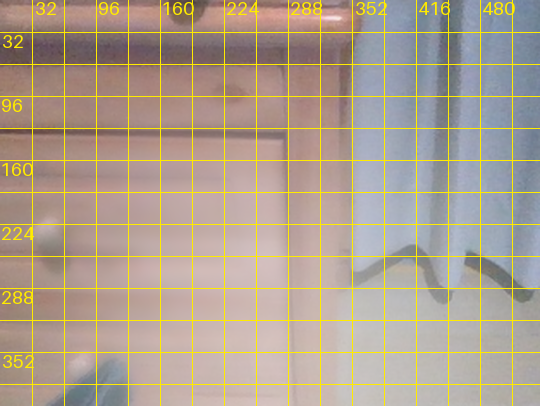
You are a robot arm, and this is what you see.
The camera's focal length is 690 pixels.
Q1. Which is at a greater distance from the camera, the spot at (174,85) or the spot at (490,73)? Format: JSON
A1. {"value": "spot at (490,73)"}

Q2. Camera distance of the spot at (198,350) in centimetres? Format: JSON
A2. {"value_cm": 60.3}

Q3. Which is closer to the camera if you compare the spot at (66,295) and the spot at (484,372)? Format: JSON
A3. {"value": "spot at (66,295)"}

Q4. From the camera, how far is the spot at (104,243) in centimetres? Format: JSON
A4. {"value_cm": 56.2}

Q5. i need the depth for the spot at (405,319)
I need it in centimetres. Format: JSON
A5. {"value_cm": 92.8}

